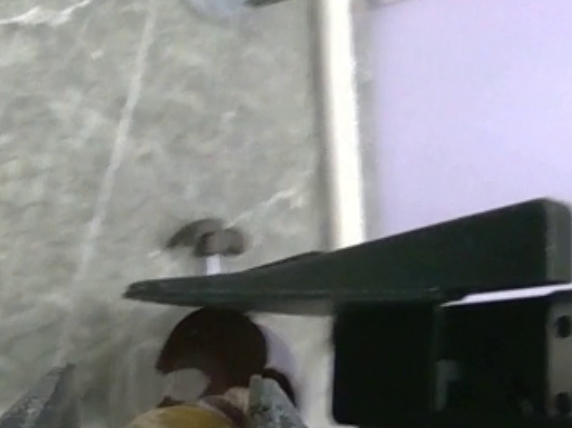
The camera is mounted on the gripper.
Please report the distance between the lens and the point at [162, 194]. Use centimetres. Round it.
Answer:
44 centimetres or so.
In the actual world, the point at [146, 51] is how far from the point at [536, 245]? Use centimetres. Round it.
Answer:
The distance is about 29 centimetres.
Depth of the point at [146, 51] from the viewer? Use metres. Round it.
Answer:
The point at [146, 51] sits about 0.44 metres away.
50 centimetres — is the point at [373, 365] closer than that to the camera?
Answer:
Yes.
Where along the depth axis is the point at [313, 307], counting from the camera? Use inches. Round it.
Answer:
9 inches.
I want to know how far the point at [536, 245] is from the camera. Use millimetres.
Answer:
About 201 millimetres from the camera.
